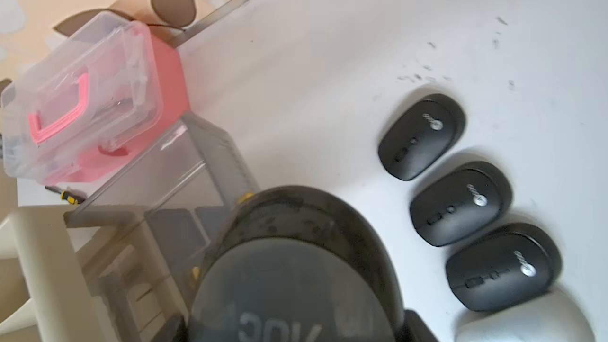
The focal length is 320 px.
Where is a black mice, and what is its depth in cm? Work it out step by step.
Position in the image: (426, 130)
Endpoints: (401, 116), (440, 155)
Apparent size = sqrt((440 - 401)^2 + (155 - 116)^2) = 55 px
Real size: about 5.5 cm
Depth = focal length * real size / apparent size = 320 * 5.5 / 55 = 32.0 cm
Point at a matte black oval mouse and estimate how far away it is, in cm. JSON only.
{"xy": [505, 268], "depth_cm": 28.8}
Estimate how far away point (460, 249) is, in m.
0.325
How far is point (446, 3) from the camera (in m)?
0.368
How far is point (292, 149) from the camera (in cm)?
41.9
